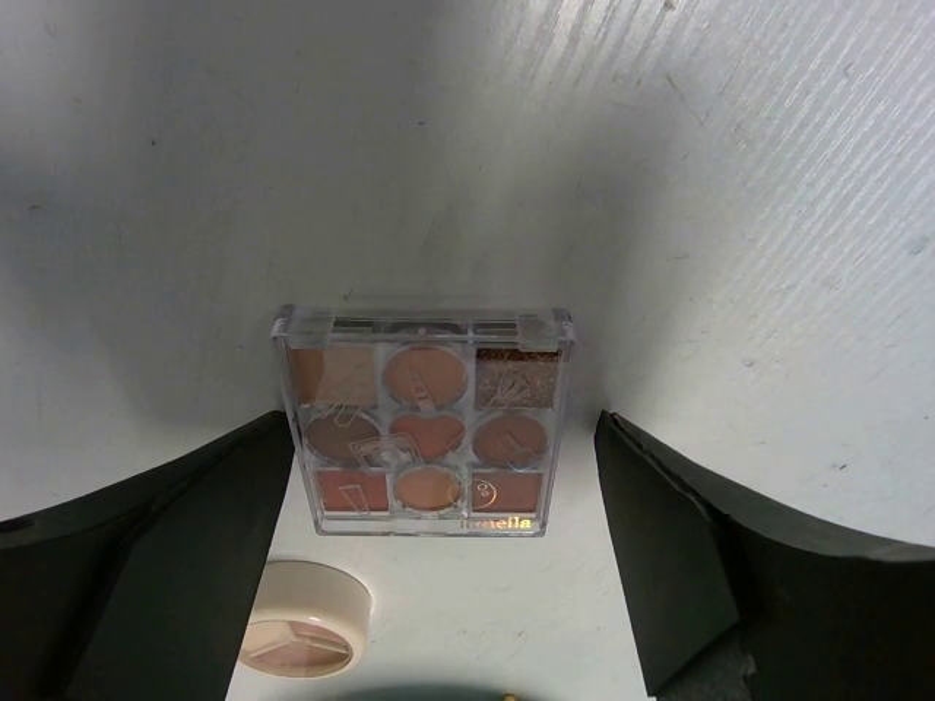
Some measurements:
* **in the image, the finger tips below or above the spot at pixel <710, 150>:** below
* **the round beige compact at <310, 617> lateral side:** left
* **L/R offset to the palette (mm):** 4 left
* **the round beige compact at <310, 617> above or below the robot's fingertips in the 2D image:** below
